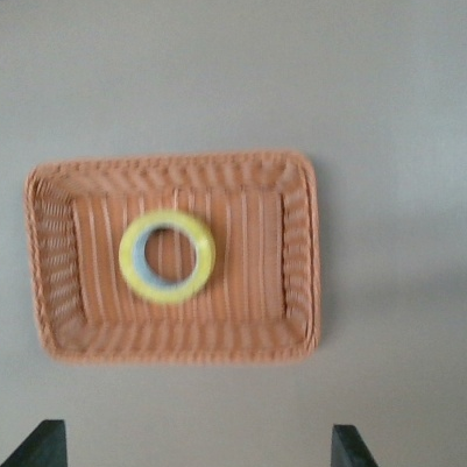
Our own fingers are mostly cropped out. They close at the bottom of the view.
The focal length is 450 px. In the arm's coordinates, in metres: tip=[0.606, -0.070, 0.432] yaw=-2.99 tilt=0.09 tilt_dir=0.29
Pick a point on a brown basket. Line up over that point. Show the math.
Brown basket: pixel (256, 309)
Spot straight below the gripper: (249, 293)
Offset right in the picture ≈ 0.008 m
Offset up in the picture ≈ -0.021 m
Picture right, in the arm's axes = (cos(yaw), sin(yaw)) = (cos(-2.99), sin(-2.99)) = (-0.989, -0.151)
Picture up, in the arm's axes = (-sin(yaw), cos(yaw)) = (0.151, -0.989)
Move = offset right × picture right + offset up × picture up = 0.008 × (-0.989, -0.151) + (-0.021) × (0.151, -0.989) = (-0.011, 0.020) m
New position = tip + move = (0.606, -0.070) + (-0.011, 0.020) = (0.595, -0.050) m
Length of the move = √((-0.011)² + 0.020²) = 0.023 m
Already lined up (within 0.02 m)? 0.023 ≥ 0.02, so no
